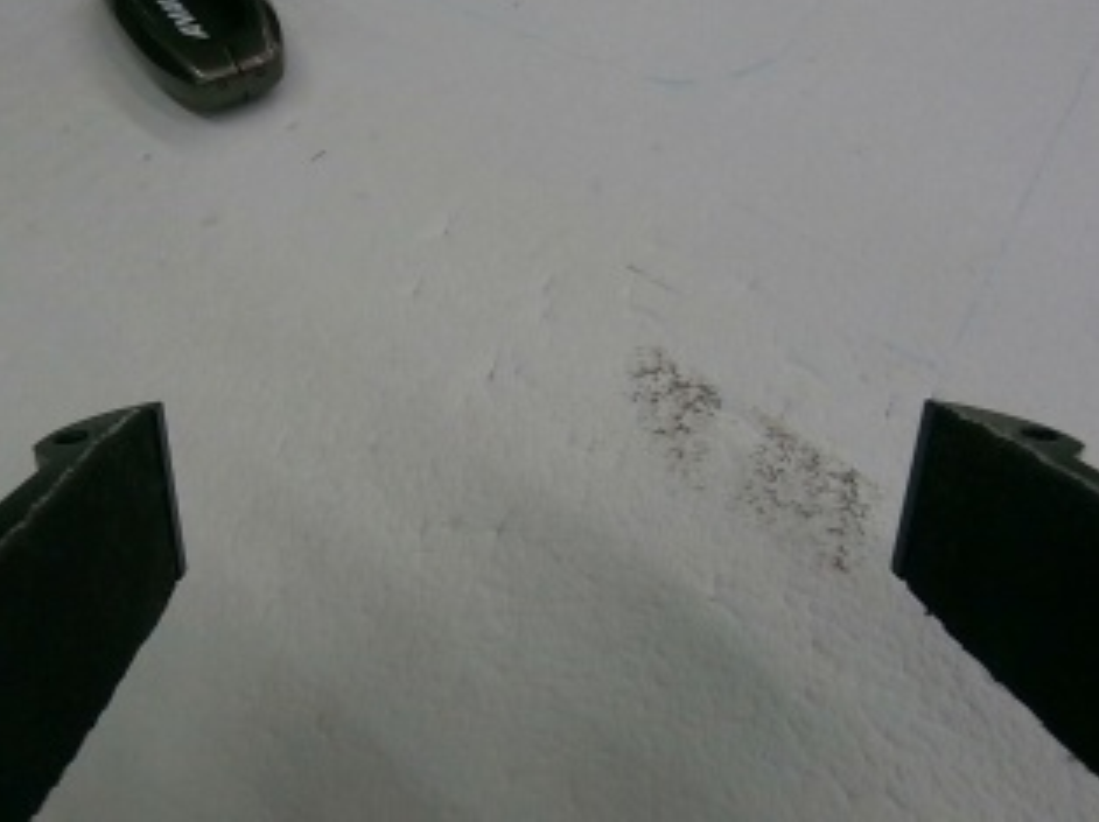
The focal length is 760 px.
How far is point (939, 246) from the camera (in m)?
0.17
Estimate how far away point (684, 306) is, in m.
0.16
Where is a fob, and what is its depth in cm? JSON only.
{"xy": [201, 26], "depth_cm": 19.8}
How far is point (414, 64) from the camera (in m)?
0.21
